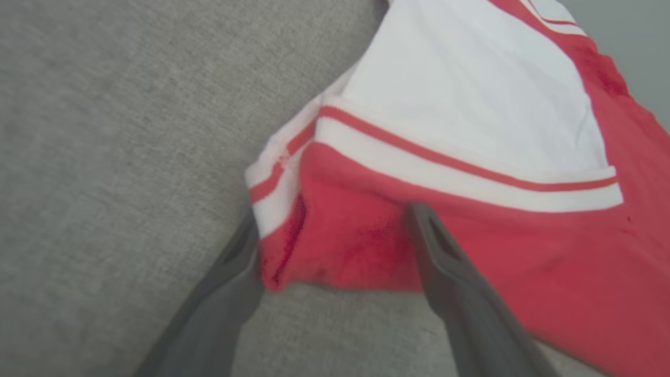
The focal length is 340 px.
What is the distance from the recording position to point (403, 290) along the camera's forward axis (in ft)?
0.344

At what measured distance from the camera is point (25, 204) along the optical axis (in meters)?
0.073

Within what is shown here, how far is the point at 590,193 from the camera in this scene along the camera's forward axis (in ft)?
0.463

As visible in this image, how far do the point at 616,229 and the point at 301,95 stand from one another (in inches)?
6.36

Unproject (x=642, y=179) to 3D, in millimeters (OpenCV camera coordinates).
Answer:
(185, -5, 196)

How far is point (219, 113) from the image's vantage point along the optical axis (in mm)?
96

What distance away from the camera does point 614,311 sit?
0.479 feet

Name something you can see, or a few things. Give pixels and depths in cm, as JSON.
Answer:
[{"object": "garment", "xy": [599, 273], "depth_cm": 14.7}]

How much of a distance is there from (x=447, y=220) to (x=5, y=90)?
0.122 meters

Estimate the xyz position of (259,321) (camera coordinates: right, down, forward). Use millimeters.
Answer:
(-19, 33, 86)

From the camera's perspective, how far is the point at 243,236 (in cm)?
8.6

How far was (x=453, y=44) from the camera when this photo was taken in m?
0.137

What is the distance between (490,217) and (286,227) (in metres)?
0.071

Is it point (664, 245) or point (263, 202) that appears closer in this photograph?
point (263, 202)

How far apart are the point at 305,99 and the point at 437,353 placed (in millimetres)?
88

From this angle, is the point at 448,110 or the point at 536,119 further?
the point at 536,119

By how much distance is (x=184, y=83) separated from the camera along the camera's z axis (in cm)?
9.5

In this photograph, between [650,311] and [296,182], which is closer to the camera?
[296,182]
